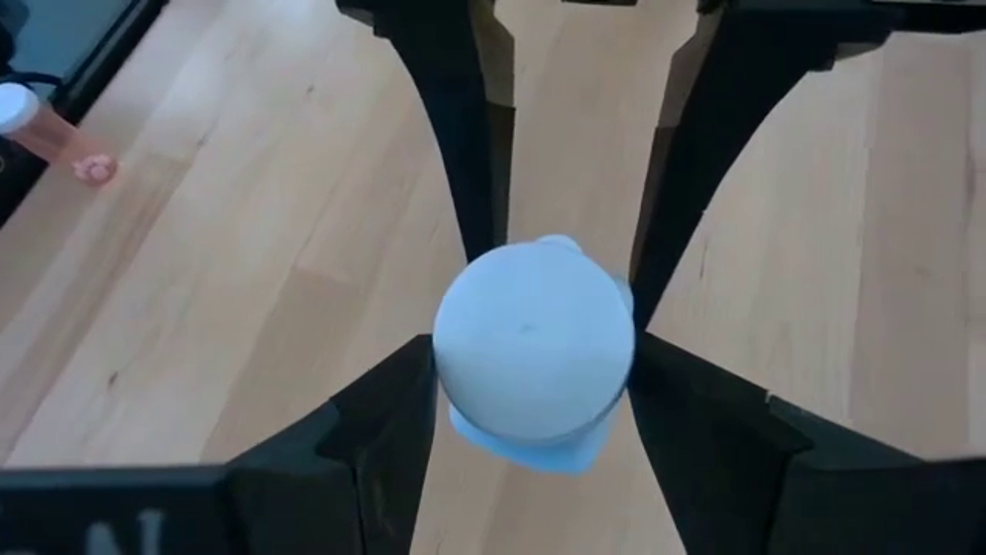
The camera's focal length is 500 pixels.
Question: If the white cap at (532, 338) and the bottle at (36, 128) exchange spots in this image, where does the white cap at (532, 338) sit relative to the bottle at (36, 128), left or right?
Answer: Left

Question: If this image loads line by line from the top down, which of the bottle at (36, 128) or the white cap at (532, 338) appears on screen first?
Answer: The bottle

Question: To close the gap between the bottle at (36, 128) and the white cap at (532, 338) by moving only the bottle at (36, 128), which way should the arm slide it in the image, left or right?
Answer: Right

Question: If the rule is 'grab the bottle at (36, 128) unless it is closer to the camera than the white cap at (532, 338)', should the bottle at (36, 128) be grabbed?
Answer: Yes

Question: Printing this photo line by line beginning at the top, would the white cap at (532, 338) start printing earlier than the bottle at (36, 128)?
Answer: No

